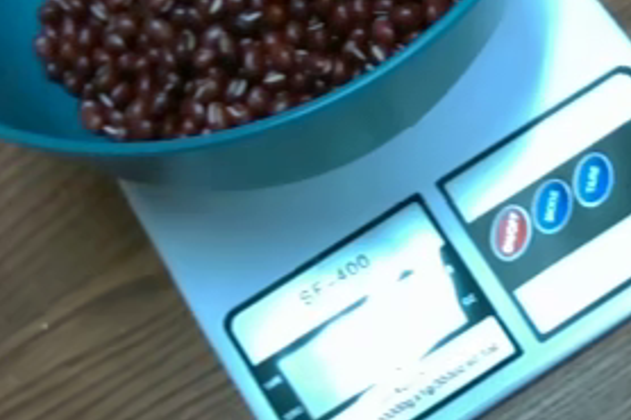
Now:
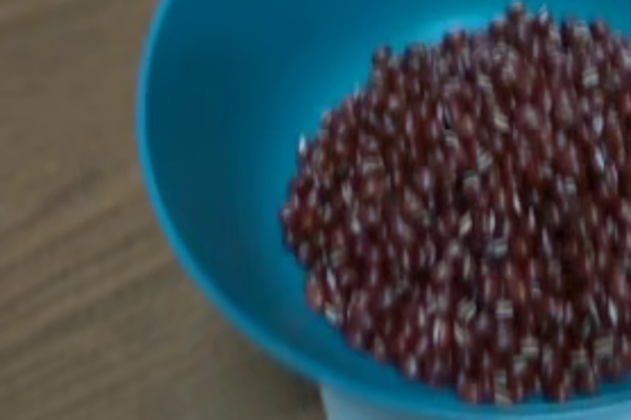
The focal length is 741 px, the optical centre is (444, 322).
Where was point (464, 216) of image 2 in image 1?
out of view
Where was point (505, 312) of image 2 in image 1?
[274, 79]
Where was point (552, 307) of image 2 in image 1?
[319, 62]
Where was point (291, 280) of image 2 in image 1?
[64, 109]
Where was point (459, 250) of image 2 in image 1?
[217, 32]
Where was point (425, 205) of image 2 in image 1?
out of view
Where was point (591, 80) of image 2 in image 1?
out of view
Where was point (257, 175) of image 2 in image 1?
out of view
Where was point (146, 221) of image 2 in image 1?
out of view
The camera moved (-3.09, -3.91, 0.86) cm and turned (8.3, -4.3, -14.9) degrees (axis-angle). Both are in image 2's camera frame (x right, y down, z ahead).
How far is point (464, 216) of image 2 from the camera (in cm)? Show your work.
Same point in image 1: out of view, so can't triangulate
Depth by eye ≈ 19.8 cm
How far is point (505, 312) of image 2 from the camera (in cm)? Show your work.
Same point in image 1: (274, 79)
Lens distortion: small
Without the rotation = (274, 79) rotated by (-8.3, 4.3, 14.9) degrees = (388, 168)
Shift in y = 168 − 312 = -144 px
Pixels from centre = 168 − 322 = -154 px
Depth = (focal length × move down − pixels from centre × move ahead) ÷ shift = (741 × (-3.91) − (-154) × 0.86) ÷ (-144) = (-2897.31 − (-132.44)) ÷ (-144) = -2764.87 ÷ (-144) = 19.2 cm
